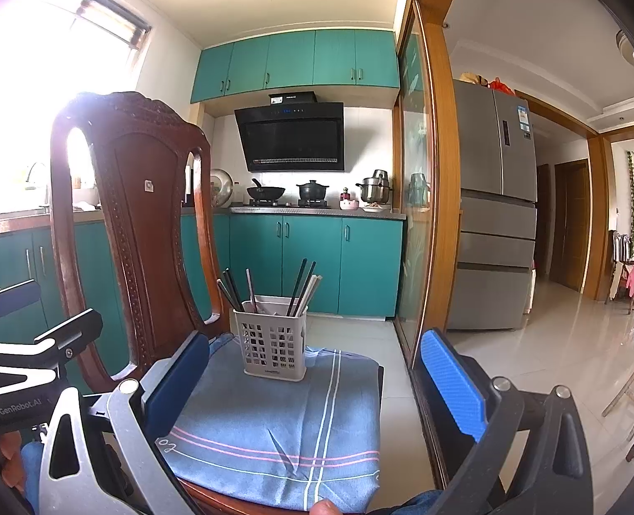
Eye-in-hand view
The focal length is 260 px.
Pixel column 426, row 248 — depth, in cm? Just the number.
117.8
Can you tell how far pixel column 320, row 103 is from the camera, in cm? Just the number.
171.7
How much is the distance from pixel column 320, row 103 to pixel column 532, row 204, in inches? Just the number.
70.5
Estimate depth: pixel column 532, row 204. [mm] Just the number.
1360
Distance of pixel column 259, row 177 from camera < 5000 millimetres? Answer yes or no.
yes
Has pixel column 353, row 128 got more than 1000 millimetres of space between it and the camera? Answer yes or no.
yes
